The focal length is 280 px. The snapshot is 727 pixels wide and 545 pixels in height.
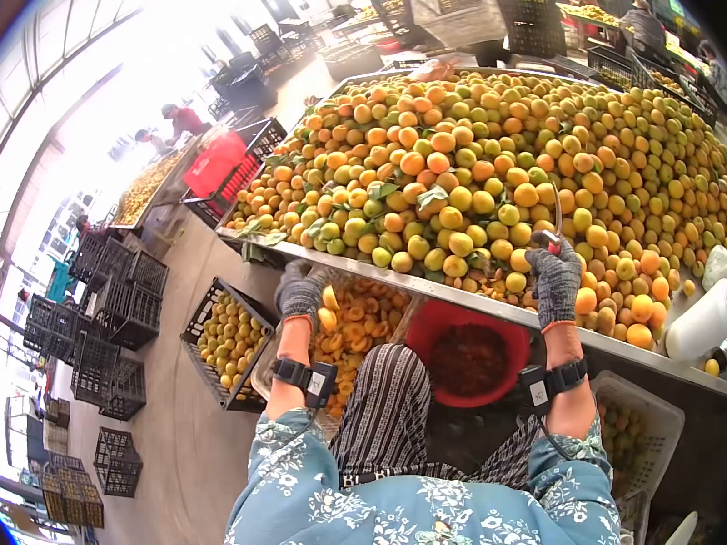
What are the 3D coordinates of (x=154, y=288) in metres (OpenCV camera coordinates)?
(-1.613, 0.096, 1.716)

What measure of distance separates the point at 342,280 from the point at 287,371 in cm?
63.3

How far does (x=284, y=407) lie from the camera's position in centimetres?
35.6

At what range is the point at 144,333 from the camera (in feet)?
5.13

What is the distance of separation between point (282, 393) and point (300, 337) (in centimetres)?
8.9

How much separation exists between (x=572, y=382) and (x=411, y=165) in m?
0.50

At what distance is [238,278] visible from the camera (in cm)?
143.2

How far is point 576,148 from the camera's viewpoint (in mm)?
457

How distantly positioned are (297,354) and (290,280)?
0.413 ft

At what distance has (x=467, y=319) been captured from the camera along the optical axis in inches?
31.11

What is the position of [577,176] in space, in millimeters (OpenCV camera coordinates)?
(490, -231, 476)

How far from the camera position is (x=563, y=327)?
0.28 m

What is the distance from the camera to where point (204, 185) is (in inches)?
36.42

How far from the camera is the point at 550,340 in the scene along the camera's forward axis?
30.0 centimetres

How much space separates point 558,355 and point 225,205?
1125 millimetres

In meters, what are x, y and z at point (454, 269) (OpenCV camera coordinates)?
(0.164, -0.006, 0.489)

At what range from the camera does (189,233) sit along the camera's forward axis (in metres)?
2.03
